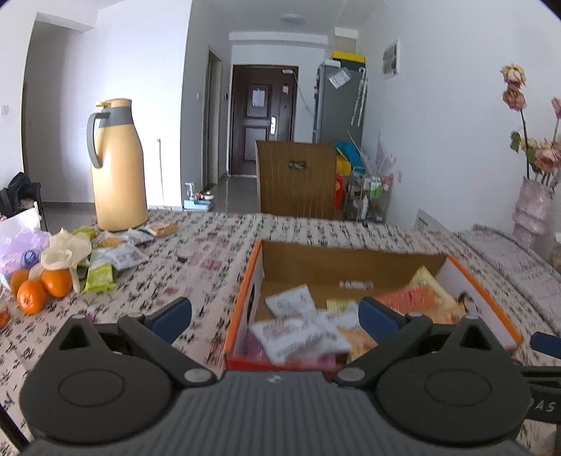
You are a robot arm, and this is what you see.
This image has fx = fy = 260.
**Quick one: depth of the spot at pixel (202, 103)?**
3.02 metres

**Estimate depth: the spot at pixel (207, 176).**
3.73 metres

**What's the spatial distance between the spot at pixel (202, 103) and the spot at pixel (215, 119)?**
0.63 metres

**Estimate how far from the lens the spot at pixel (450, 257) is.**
0.37 metres

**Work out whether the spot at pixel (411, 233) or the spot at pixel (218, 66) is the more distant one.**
The spot at pixel (218, 66)

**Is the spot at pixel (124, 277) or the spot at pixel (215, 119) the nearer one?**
The spot at pixel (124, 277)

